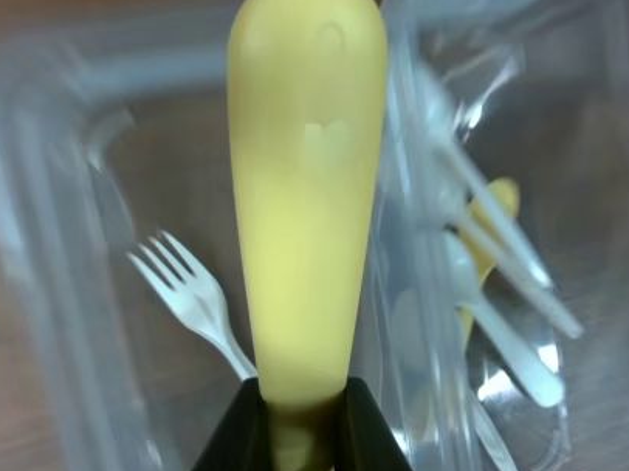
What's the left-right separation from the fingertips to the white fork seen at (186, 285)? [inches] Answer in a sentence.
The left/right gap between the gripper fingers and the white fork seen at (186, 285) measures 2.5 inches left.
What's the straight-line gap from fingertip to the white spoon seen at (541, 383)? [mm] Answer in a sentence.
Measured from the fingertips, the white spoon seen at (541, 383) is 273 millimetres away.
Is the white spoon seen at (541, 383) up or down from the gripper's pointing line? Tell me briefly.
The gripper should go down.
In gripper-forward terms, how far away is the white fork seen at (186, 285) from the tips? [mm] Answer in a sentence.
Looking down the gripper's axis, the fingertips are behind the white fork seen at (186, 285) by 154 millimetres.
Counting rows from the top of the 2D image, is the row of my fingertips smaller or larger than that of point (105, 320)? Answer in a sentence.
The row number is larger for the fingertips.
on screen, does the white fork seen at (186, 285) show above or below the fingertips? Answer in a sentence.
The white fork seen at (186, 285) appears above the fingertips in the photo.
